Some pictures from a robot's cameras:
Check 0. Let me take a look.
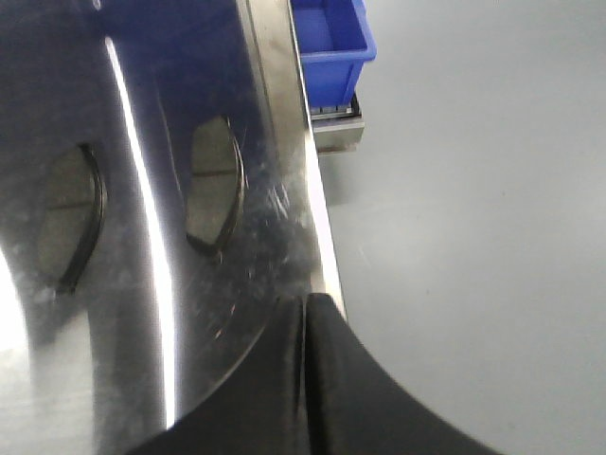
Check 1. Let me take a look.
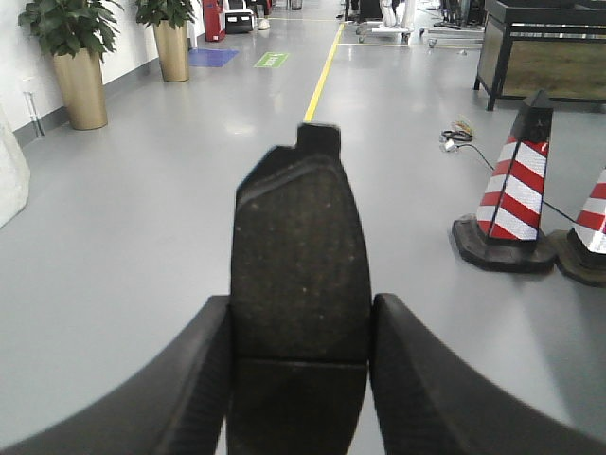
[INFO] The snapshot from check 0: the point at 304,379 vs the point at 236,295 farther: The point at 236,295
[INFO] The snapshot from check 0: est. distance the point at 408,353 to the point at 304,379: 0.97 metres
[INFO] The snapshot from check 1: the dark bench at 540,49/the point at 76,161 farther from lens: The dark bench at 540,49
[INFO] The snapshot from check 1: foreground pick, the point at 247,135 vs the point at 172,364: The point at 172,364
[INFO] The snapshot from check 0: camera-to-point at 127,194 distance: 0.33 metres
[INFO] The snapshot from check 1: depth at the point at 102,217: 2.19 metres
